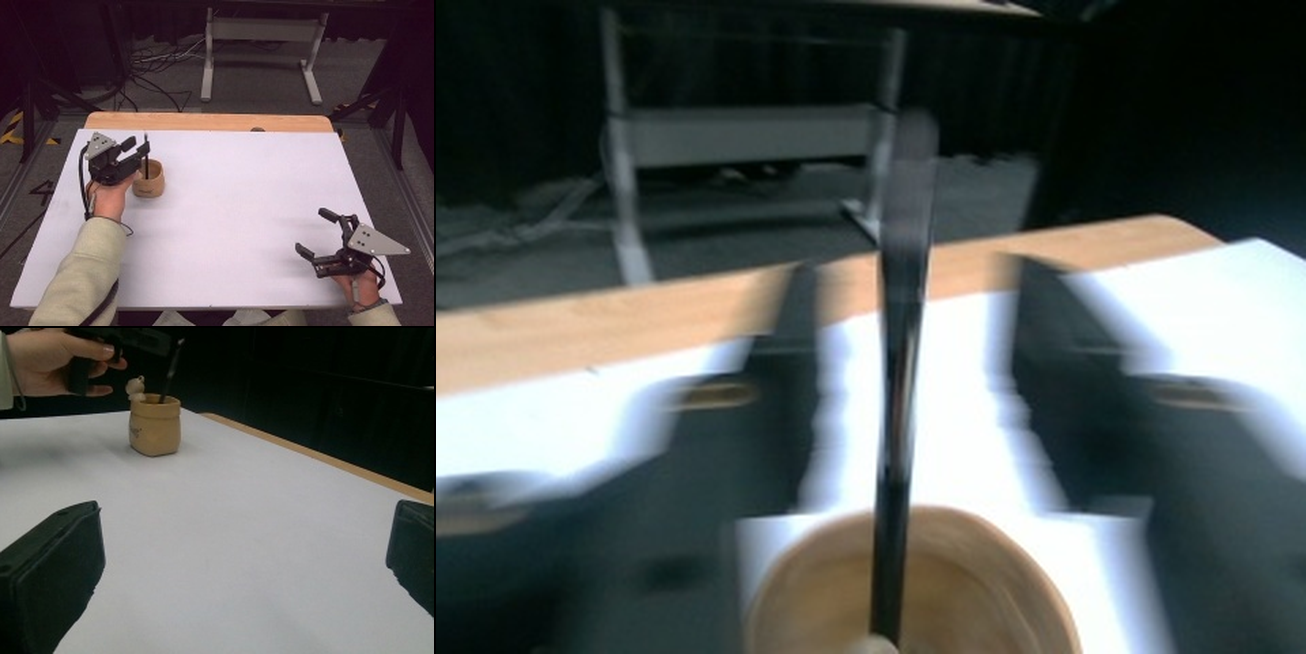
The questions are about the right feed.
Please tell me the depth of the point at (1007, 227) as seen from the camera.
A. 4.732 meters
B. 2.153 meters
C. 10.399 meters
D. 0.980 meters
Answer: B. 2.153 meters
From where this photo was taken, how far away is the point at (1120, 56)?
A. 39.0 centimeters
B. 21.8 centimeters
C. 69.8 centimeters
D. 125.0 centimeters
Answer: D. 125.0 centimeters
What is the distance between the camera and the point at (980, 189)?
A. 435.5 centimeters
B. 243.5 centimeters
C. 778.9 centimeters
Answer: B. 243.5 centimeters
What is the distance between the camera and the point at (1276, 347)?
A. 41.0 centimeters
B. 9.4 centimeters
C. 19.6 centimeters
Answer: A. 41.0 centimeters
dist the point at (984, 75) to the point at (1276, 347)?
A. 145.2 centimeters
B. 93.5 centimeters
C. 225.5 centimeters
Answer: C. 225.5 centimeters
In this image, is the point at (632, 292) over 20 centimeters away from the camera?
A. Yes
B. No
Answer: A. Yes
